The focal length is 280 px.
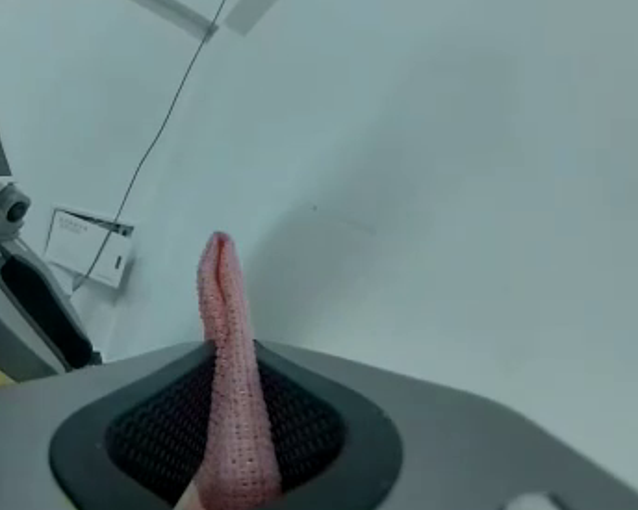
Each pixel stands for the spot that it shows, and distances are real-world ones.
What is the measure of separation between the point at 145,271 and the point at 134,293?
4.57 inches

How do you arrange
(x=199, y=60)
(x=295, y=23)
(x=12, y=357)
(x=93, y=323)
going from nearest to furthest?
1. (x=12, y=357)
2. (x=295, y=23)
3. (x=199, y=60)
4. (x=93, y=323)

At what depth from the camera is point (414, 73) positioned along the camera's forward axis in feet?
1.43

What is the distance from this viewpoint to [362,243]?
46.9cm

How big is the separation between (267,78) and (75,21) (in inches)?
25.18

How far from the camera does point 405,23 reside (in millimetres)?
444

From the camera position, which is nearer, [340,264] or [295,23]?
[340,264]

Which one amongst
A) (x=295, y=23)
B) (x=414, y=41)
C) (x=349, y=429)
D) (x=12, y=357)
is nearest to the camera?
(x=349, y=429)

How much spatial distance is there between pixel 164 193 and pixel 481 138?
959 millimetres

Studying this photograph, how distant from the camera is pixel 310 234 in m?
0.53

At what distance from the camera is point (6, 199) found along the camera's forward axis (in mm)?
105

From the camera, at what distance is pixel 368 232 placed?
1.529 feet

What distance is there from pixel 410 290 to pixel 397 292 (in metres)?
0.02

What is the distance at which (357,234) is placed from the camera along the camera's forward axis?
18.79 inches

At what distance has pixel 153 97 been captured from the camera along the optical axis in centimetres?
71.1

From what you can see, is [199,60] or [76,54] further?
[199,60]

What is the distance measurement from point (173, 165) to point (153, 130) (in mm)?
157

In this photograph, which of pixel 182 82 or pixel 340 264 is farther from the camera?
pixel 182 82

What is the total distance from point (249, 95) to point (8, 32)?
781mm

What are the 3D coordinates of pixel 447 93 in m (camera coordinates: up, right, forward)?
(0.240, 0.218, 0.403)

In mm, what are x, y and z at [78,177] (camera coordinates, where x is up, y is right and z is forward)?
(232, -760, 652)

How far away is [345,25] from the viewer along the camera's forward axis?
0.53 m

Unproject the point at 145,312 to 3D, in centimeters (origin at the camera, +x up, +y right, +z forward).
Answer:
(-21.7, -56.7, 82.7)
